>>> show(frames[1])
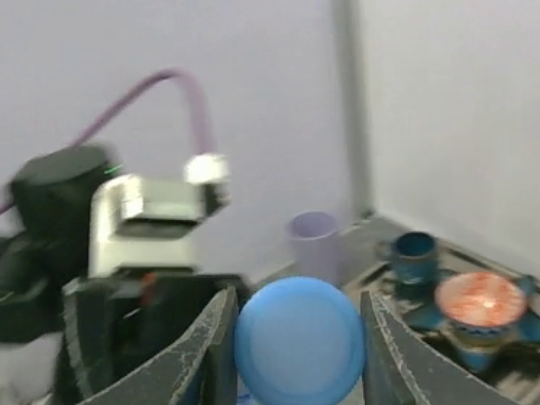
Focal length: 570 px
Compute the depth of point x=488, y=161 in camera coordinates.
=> Around 87.2 cm
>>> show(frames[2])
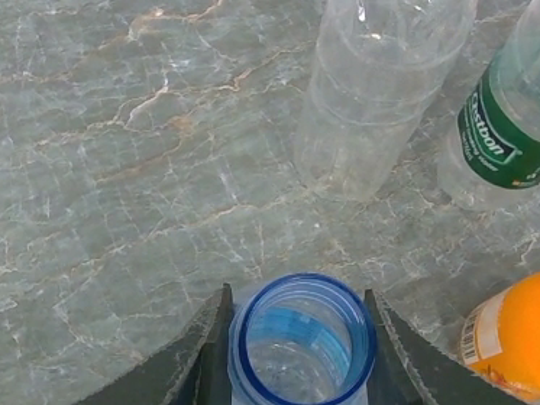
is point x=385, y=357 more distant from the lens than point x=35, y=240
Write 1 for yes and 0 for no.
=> 0
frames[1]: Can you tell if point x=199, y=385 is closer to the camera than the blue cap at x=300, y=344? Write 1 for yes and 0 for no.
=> 1
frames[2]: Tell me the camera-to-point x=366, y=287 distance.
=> Around 34.5 cm
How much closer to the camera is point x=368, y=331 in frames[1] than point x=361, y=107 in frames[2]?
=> 14.4 cm
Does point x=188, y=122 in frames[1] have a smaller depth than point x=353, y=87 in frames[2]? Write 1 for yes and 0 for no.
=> 0
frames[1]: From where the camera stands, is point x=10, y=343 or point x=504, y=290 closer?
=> Point x=10, y=343
